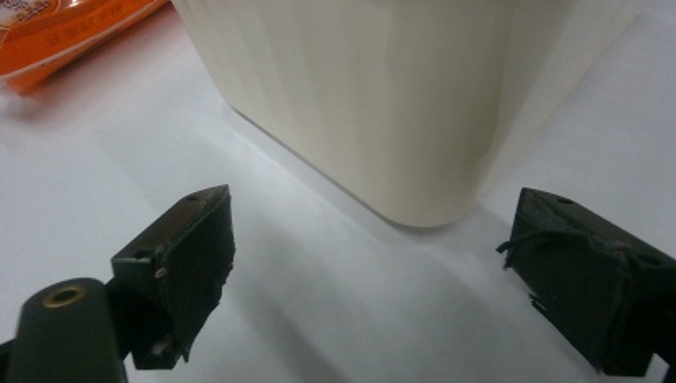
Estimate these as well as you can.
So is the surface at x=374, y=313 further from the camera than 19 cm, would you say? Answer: No
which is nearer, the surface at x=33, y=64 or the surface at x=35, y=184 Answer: surface at x=35, y=184
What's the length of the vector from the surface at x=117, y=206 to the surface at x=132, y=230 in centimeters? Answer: 1.6
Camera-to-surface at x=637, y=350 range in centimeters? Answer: 6.5
